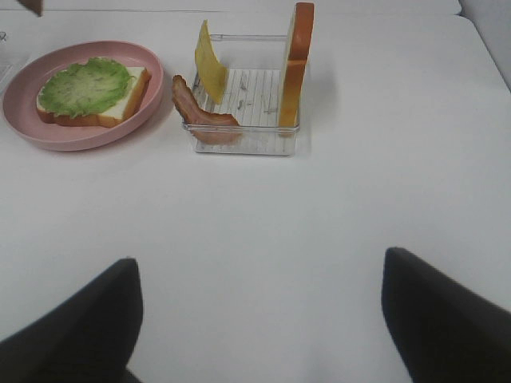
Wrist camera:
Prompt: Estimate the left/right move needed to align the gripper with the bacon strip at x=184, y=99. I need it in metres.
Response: 0.072 left

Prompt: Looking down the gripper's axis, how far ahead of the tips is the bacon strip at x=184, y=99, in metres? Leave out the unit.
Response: 0.342

